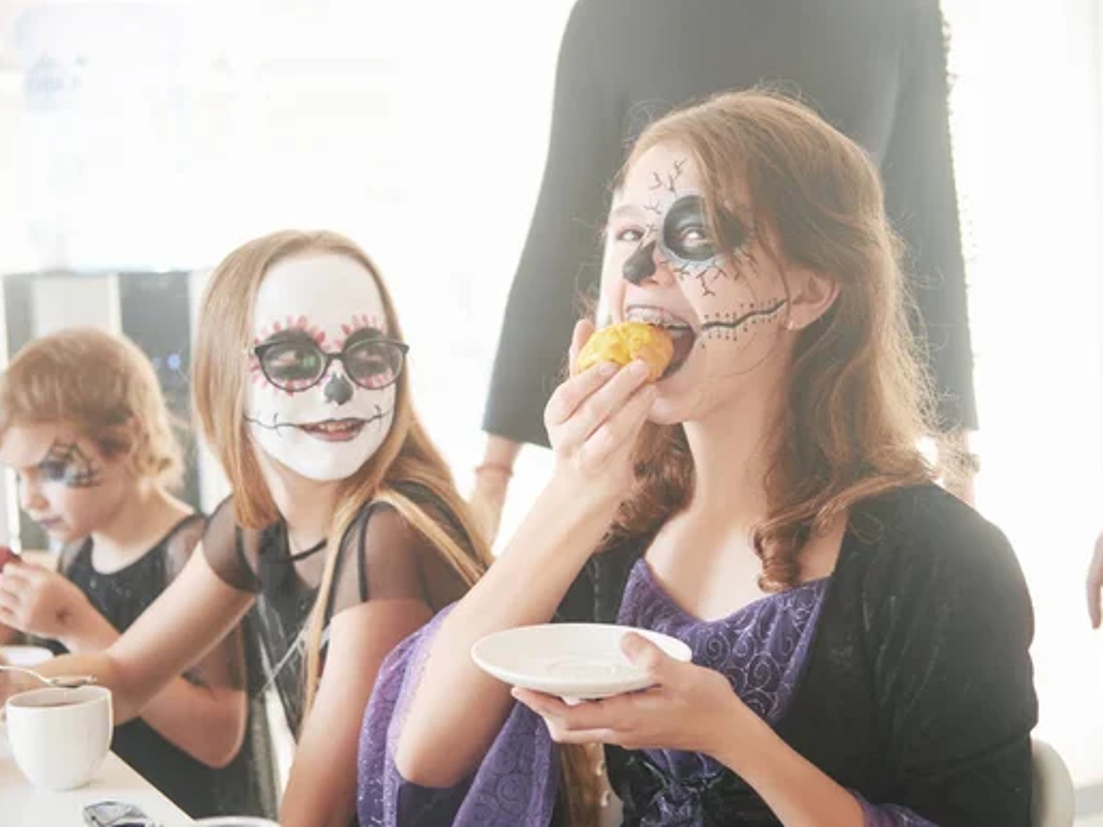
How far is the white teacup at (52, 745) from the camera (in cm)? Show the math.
Opposite edges: (6, 735), (113, 735)
Physical size ≈ 11.3 cm
Apparent size = 113 - 6 = 107 px
Focal length ≈ 1350 px
Distance = focal length * physical size / apparent size = 1350 * 11.3 / 107 = 142.6 cm
